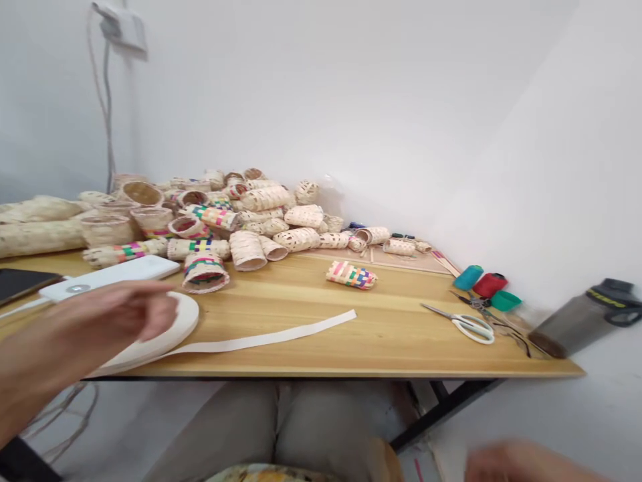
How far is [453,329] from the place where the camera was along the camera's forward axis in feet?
1.35

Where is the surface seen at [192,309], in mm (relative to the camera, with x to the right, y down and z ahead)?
(-190, 138, 358)

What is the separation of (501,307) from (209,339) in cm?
68.1

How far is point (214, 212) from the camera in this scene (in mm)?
543

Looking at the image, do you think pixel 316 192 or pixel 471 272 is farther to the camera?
pixel 316 192

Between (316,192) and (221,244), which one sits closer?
(221,244)

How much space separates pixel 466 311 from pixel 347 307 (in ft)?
1.03

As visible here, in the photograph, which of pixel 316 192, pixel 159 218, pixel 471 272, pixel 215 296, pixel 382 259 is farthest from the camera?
pixel 316 192

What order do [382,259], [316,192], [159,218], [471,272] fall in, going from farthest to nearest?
1. [316,192]
2. [382,259]
3. [471,272]
4. [159,218]

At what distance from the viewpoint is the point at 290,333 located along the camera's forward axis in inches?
13.77

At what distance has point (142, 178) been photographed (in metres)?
0.77

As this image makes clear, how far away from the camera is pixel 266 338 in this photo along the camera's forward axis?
33.4 cm

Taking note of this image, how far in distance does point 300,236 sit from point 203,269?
0.26 metres

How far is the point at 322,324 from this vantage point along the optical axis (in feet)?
1.25

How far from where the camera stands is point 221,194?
2.049 ft

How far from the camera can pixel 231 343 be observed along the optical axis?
31.7 centimetres

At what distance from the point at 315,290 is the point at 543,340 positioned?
0.54 meters

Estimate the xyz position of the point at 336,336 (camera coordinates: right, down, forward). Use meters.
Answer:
(0.029, 0.215, 0.359)

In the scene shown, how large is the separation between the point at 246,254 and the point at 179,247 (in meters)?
0.13

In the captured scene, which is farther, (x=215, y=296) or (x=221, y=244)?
(x=221, y=244)

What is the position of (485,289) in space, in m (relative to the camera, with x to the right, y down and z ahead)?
(0.499, 0.196, 0.565)

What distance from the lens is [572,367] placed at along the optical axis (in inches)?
14.11

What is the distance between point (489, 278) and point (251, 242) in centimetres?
67.5
